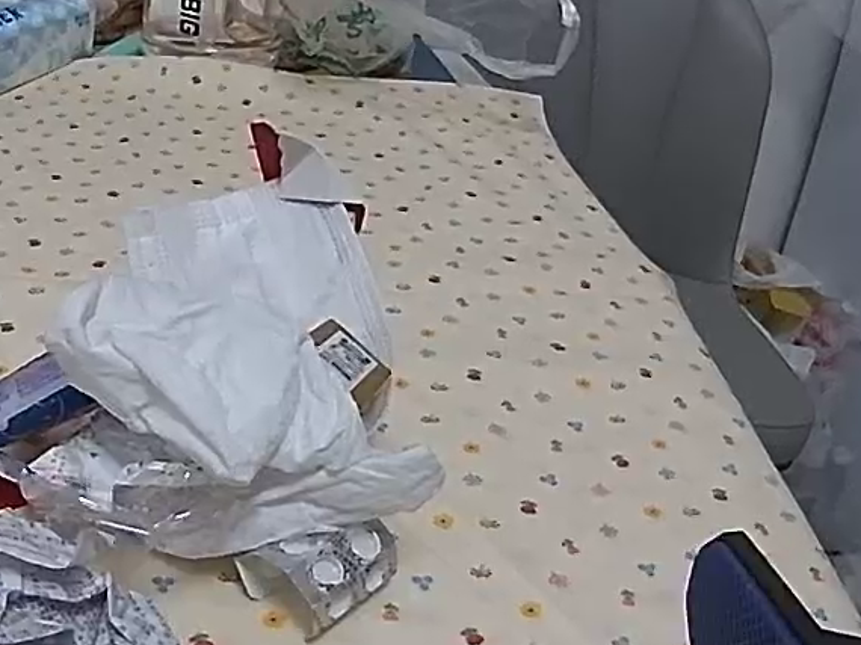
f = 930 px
Reading the objects left to right like words in a sentence, does the blister pack at (333, 573) come after or before the tissue pack at (0, 52)? After.
If you ran a tape measure from the lens to each object, which of the tissue pack at (0, 52) or the blister pack at (333, 573) would give the larger reading? The tissue pack.
If the blister pack at (333, 573) and the tissue pack at (0, 52) were towed in a line straight toward the camera, would the tissue pack at (0, 52) be in front? No.
If this photo is mirrored horizontally, which side of the tissue pack at (0, 52) will the blister pack at (333, 573) be on, left or right? Left.
